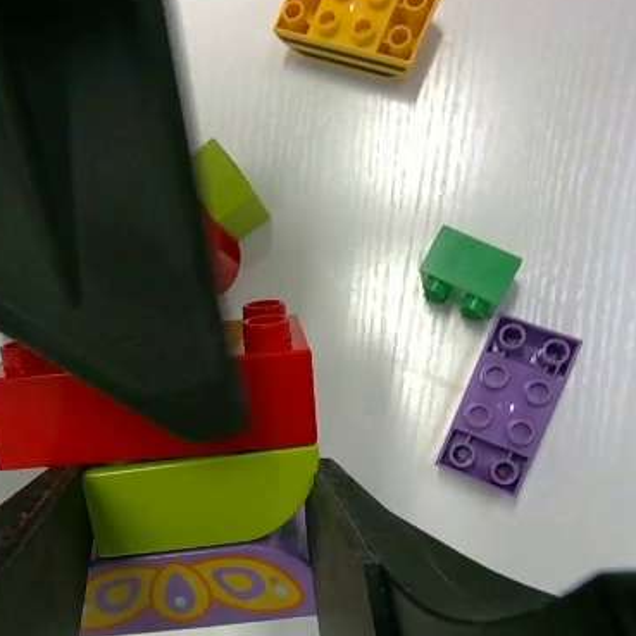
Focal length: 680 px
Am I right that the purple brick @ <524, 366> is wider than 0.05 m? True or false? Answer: False.
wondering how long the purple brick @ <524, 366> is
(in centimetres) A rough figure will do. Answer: 6 cm.
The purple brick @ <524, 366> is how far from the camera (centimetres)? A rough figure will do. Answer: 25 cm.
